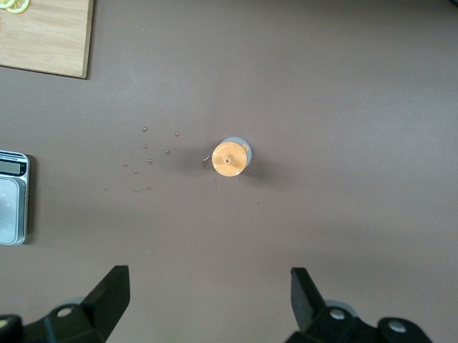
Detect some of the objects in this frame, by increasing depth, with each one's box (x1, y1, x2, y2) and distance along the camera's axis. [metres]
1. wooden cutting board: [0, 0, 93, 78]; 0.552 m
2. silver digital scale: [0, 150, 30, 245]; 0.584 m

